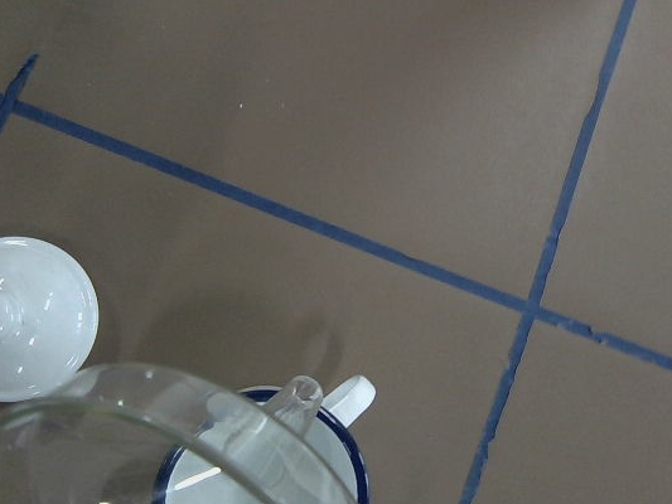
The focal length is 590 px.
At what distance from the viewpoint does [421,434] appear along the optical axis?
40.5 centimetres

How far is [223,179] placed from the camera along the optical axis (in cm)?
41.5

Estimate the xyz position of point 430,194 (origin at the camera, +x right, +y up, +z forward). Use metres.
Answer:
(0.069, 0.042, 0.429)

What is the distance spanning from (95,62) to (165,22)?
0.190 ft

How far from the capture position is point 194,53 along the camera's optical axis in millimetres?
425

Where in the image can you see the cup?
[347,454]

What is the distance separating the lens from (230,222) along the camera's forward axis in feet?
1.349

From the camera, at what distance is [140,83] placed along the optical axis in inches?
16.44

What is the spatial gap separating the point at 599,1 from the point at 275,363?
14.62 inches

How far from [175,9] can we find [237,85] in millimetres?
71

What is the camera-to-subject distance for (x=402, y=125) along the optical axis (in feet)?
1.424

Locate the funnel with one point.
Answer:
[112,474]

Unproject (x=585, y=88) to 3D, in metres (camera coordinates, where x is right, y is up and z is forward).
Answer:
(0.190, 0.124, 0.453)

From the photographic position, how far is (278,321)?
40.5cm

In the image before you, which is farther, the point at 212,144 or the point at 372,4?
the point at 372,4

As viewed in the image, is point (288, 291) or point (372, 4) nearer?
point (288, 291)

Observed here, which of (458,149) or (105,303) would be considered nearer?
(105,303)

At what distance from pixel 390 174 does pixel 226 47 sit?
150 mm

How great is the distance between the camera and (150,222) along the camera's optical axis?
1.332ft
